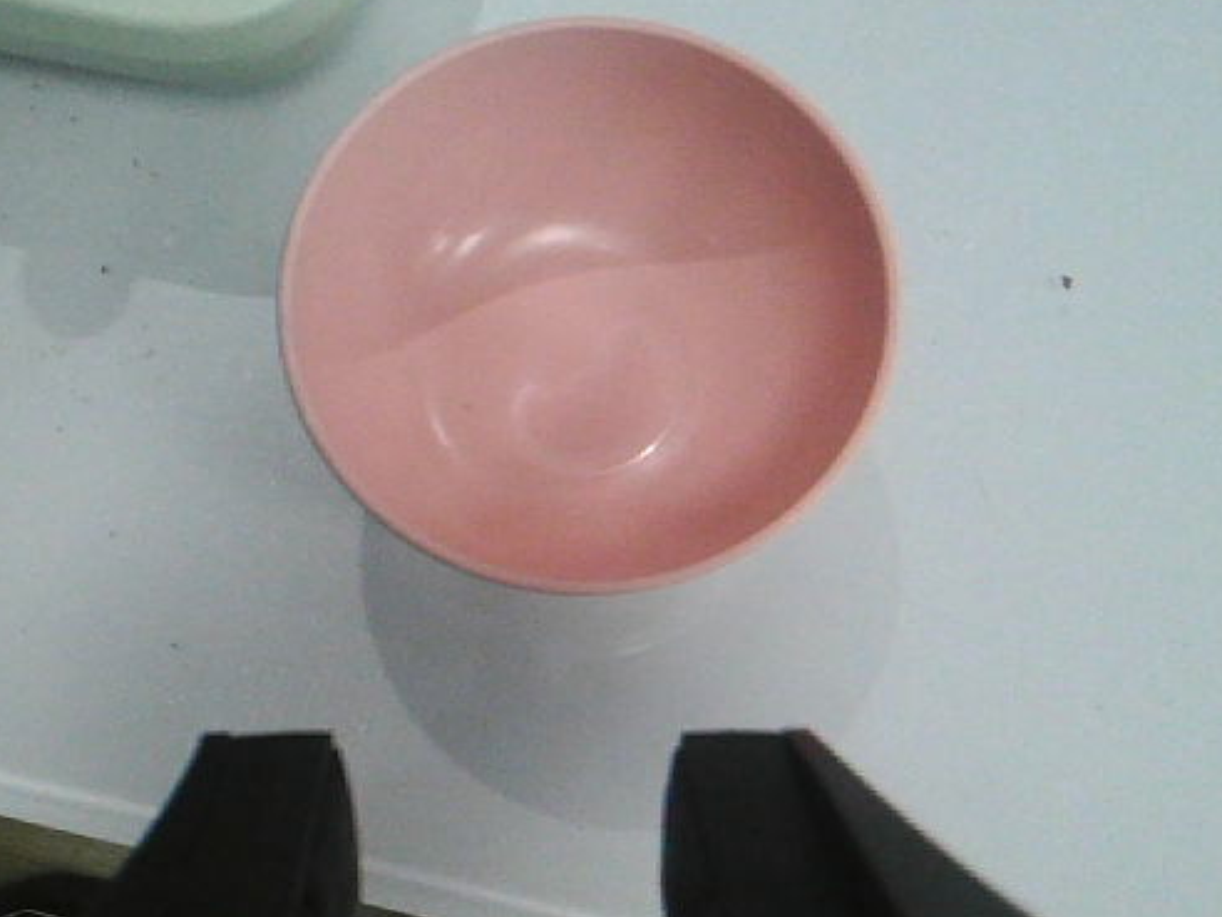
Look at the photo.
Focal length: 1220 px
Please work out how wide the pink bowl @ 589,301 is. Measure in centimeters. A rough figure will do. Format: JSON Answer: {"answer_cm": 13}
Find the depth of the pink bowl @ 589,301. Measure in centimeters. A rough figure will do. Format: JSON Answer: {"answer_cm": 32}
